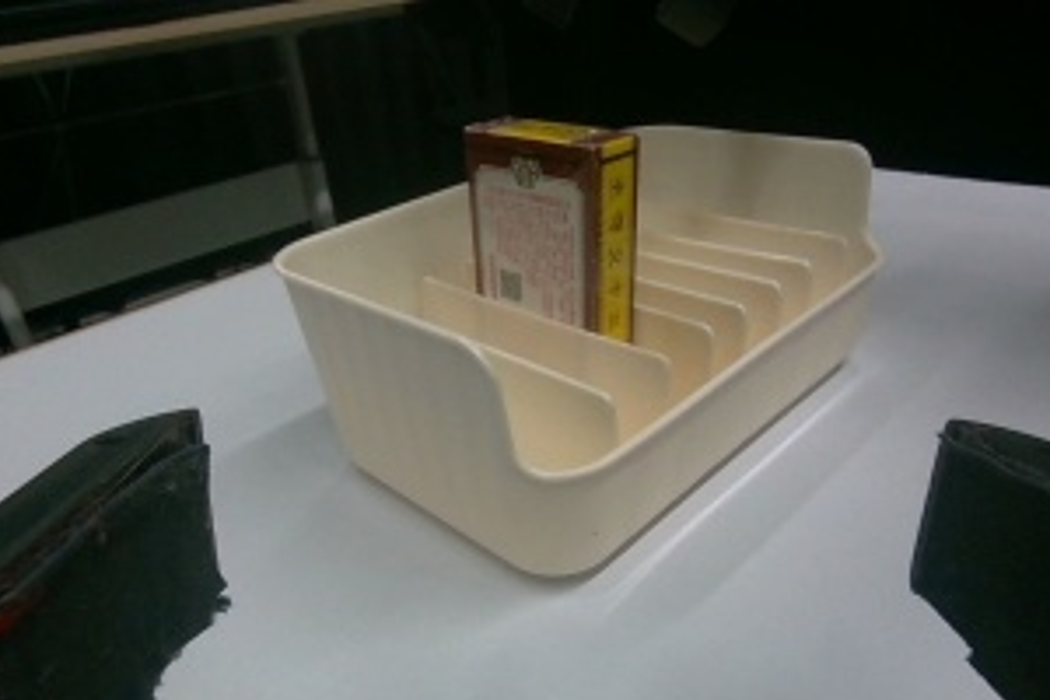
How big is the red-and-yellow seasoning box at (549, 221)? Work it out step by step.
Actual span ≈ 6.8 cm
Edges: (546, 317), (553, 125)
Apparent span = √((553 − 546)² + (317 − 125)²) = 192 px
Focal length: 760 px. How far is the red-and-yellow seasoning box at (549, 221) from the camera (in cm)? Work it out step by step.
Depth = focal length × actual span ÷ apparent span = 760 × 6.8 ÷ 192 = 26.9 cm
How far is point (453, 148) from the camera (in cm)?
207.8
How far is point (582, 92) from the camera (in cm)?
140.6
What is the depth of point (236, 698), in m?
0.227
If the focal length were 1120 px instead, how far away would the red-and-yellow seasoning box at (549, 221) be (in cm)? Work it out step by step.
Depth = focal length × actual span ÷ apparent span = 1120 × 6.8 ÷ 192 = 39.7 cm
